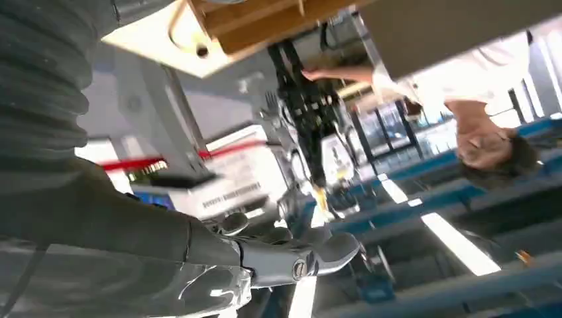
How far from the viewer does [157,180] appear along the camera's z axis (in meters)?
1.451

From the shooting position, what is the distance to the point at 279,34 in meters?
0.324

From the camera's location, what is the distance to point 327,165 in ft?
7.354

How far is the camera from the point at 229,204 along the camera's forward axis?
321.88 inches
